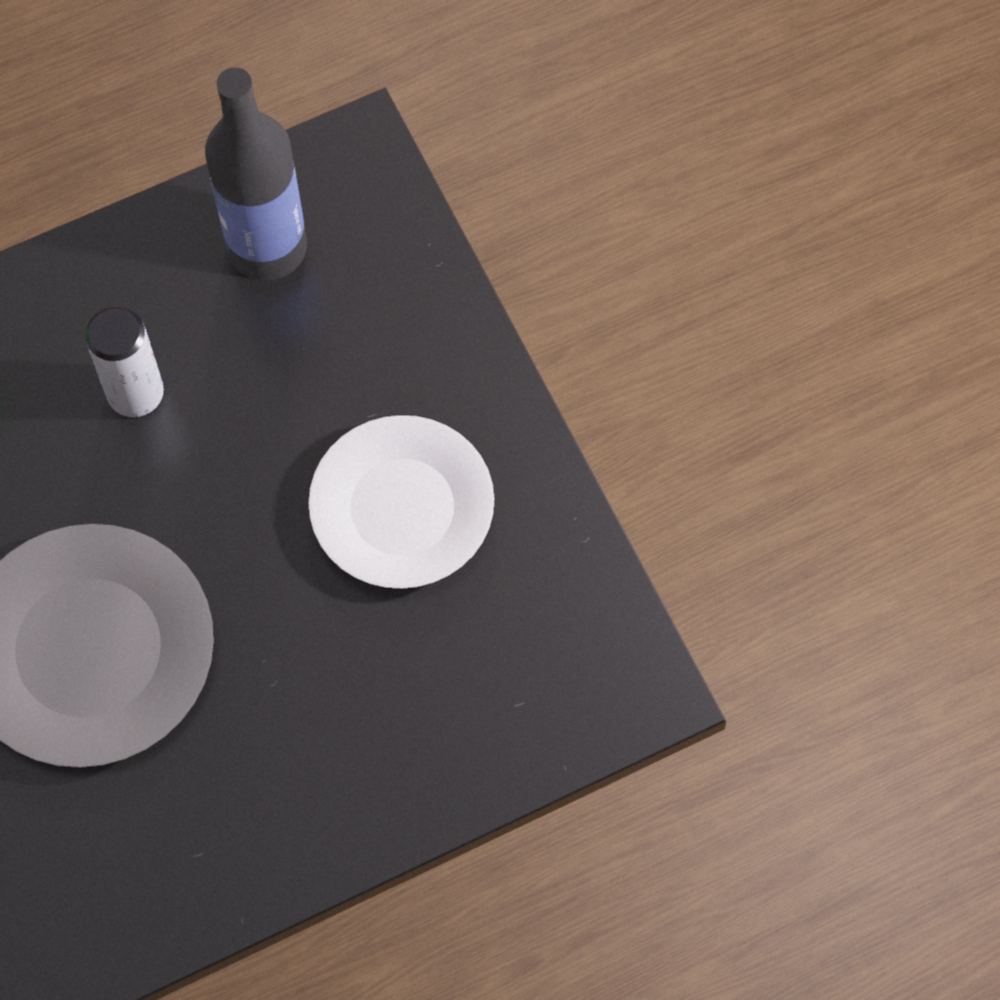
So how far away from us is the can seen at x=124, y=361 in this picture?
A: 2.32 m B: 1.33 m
A
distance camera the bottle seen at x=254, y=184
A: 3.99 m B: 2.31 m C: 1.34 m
B
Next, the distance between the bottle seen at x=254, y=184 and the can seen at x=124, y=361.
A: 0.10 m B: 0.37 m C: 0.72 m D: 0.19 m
D
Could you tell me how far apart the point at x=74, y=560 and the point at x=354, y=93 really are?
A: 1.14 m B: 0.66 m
A
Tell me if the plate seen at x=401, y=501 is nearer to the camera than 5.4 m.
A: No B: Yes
B
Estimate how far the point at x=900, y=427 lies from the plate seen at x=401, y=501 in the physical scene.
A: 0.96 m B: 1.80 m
A
